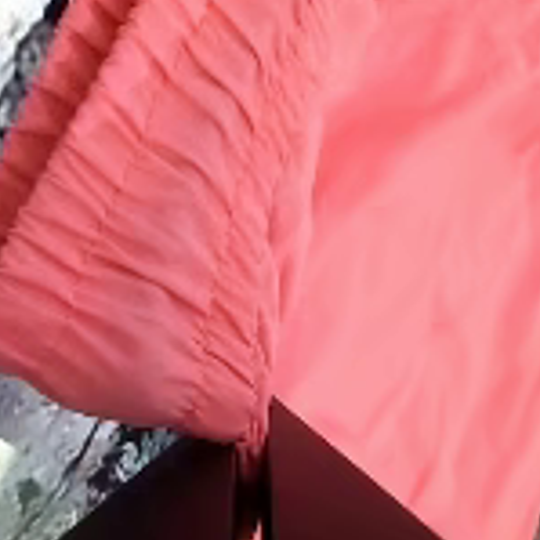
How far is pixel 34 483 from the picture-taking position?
17.8 cm

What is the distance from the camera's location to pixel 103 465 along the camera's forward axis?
193 mm

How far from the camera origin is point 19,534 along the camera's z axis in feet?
0.587

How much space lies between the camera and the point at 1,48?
0.466ft

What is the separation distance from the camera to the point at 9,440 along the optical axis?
169 millimetres

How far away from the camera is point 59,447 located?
0.181 metres

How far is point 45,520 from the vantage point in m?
0.184
